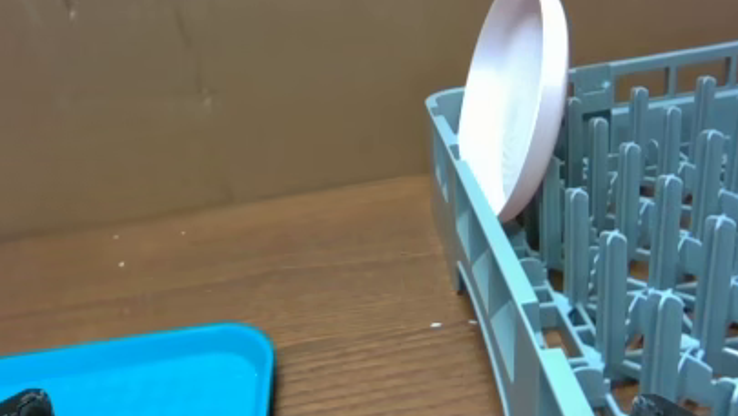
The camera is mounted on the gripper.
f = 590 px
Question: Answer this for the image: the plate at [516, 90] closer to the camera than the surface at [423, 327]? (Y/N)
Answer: N.

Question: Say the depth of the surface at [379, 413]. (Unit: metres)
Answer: 0.338 metres.

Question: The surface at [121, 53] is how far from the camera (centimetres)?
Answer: 56.2 centimetres.

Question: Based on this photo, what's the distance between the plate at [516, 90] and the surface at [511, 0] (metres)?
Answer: 0.068 metres.

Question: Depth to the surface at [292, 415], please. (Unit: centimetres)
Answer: 34.7 centimetres.

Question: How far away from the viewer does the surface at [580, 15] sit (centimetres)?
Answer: 56.7 centimetres.

